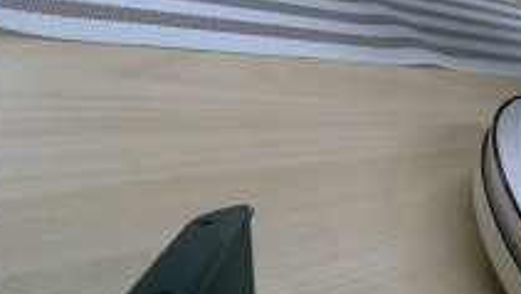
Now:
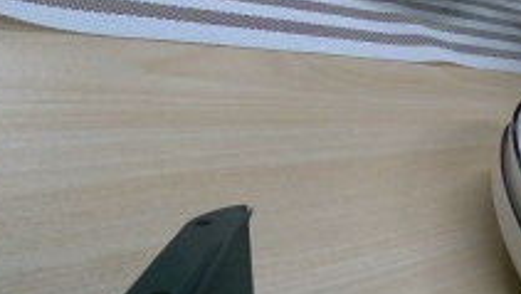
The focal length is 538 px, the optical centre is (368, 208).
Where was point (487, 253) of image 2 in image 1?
[469, 256]
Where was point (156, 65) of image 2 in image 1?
[136, 70]
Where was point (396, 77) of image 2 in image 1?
[379, 81]
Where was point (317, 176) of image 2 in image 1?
[297, 181]
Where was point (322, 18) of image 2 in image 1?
[305, 22]
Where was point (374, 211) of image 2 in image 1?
[354, 215]
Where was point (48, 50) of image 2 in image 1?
[25, 56]
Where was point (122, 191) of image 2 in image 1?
[98, 198]
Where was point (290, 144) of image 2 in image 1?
[270, 149]
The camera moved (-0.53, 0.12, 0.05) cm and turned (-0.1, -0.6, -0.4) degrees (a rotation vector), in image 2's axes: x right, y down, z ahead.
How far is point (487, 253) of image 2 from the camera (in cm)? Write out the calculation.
Same point in image 1: (469, 256)
Lens distortion: small
Without the rotation = (469, 256) rotated by (0.1, 0.6, 0.4) degrees = (474, 256)
Shift in x = 474 - 487 = -13 px
Pixels from centre = 474 - 368 = 106 px
Depth = (focal length * move right - pixels from centre * move ahead) / shift = (538 * (-0.53) - 106 * 0.05) / (-13) = (-285.14 - 5.3) / (-13) = -290.44 / (-13) = 22.3 cm
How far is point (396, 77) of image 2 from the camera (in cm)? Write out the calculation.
Same point in image 1: (379, 81)
Lens distortion: small
Without the rotation = (379, 81) rotated by (0.1, 0.6, 0.4) degrees = (386, 80)
Shift in x = 386 - 396 = -10 px
Pixels from centre = 386 - 368 = 18 px
Depth = (focal length * move right - pixels from centre * move ahead) / shift = (538 * (-0.53) - 18 * 0.05) / (-10) = (-285.14 - 0.9) / (-10) = -286.04 / (-10) = 28.6 cm
